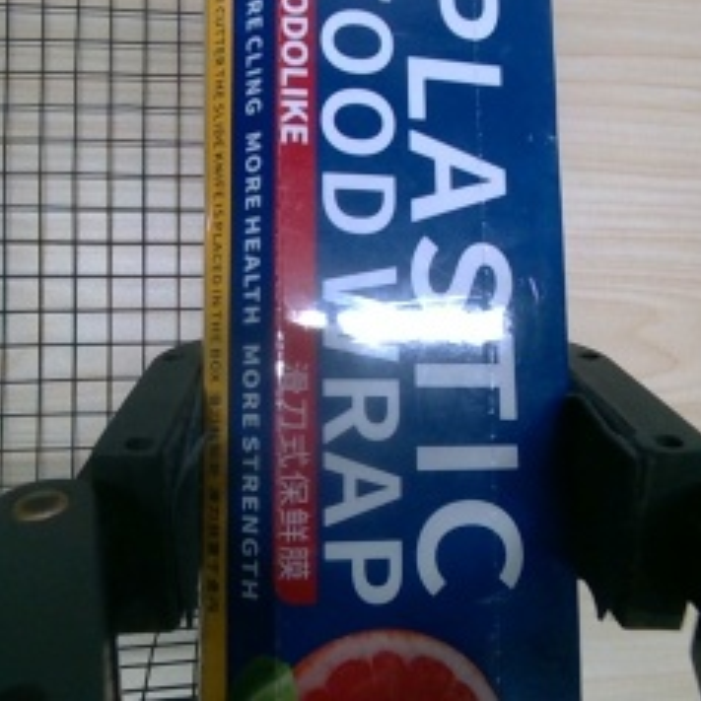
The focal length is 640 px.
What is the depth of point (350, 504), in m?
0.077
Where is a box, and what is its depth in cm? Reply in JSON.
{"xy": [388, 581], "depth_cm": 7.6}
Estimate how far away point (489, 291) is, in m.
0.084
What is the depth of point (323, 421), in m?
0.078
